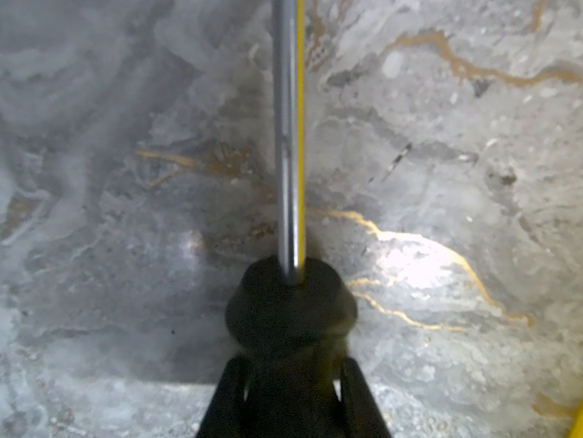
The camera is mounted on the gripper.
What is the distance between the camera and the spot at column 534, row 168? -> 0.076 m
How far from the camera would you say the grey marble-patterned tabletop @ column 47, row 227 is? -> 0.083 m
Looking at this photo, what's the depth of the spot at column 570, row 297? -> 0.089 m
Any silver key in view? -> No
